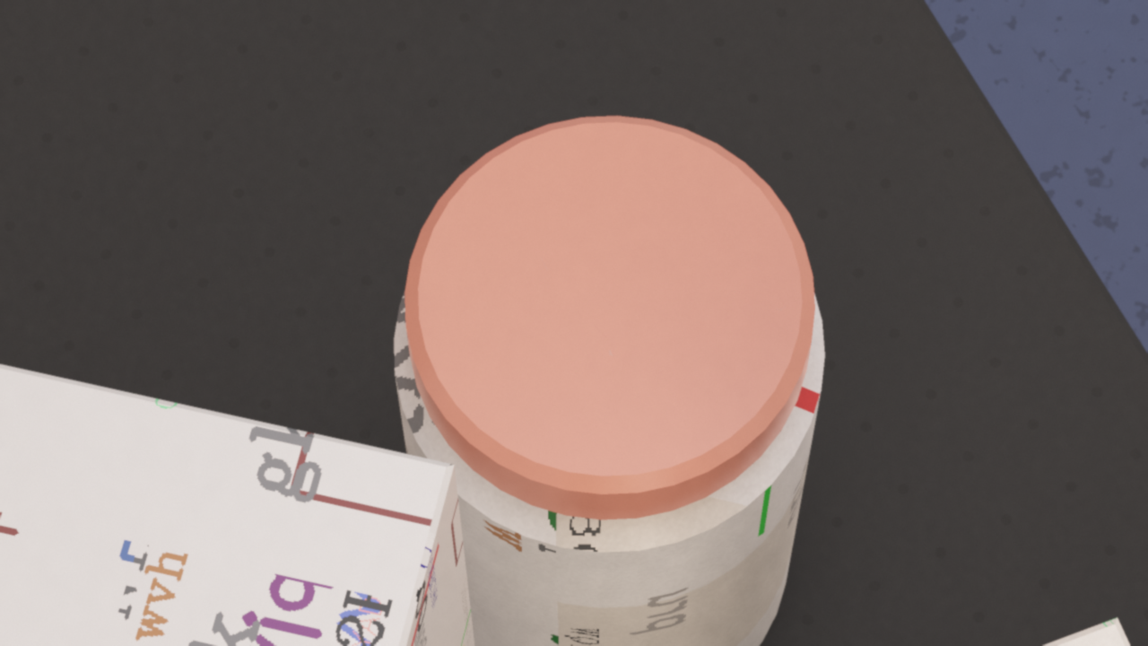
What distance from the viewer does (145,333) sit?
0.59m

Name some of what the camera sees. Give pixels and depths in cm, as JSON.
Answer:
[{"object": "jar", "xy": [614, 385], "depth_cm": 45.7}]

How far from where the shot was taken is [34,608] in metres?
0.39

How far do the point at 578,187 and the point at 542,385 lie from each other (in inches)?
1.24

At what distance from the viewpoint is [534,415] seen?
17.93 inches

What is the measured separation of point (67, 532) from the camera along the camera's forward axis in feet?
1.31

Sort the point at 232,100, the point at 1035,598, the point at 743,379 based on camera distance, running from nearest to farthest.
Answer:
the point at 743,379, the point at 1035,598, the point at 232,100

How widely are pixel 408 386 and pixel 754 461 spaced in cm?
5.3

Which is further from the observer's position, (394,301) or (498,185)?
(394,301)

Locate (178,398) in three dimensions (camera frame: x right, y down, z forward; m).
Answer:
(-0.072, 0.014, 0.585)

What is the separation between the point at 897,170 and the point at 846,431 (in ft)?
0.17

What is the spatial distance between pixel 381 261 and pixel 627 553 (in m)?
0.14

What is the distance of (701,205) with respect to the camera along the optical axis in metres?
0.47

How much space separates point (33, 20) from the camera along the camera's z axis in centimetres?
61.5

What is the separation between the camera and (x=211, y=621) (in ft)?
1.29

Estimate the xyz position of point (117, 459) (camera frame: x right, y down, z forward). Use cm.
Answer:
(-5.7, 1.7, 40.2)

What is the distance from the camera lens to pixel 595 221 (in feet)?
1.53

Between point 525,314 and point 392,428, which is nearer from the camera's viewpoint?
point 525,314
